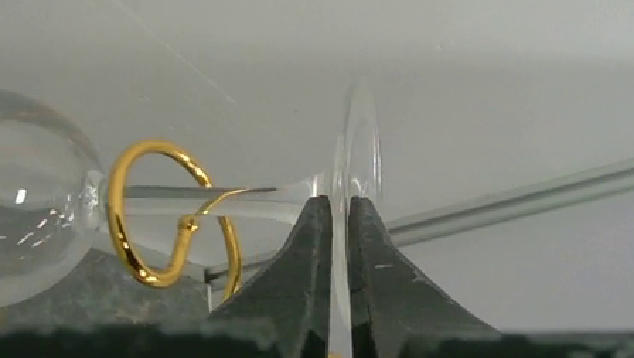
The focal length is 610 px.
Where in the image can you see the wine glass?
[0,170]

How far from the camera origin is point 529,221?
726mm

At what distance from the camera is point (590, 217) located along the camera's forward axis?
0.699m

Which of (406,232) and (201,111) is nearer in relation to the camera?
(201,111)

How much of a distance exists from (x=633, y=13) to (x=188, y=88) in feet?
1.057

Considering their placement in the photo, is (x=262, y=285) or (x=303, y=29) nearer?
(x=262, y=285)

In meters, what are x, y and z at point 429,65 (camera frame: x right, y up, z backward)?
(0.084, 0.085, -0.448)

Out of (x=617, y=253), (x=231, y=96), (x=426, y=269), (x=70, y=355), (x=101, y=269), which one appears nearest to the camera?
(x=70, y=355)

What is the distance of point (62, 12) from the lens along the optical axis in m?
0.351

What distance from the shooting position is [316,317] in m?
0.082

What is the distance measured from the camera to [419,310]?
0.082 meters

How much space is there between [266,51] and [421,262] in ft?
1.419

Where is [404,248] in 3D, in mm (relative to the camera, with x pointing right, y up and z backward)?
(111, -87, -775)

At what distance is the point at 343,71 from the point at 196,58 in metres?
0.105

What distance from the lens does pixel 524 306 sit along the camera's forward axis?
0.698 meters

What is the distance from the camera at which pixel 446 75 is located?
46.5 centimetres

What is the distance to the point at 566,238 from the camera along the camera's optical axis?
0.703m

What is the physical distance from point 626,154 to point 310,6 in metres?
0.452
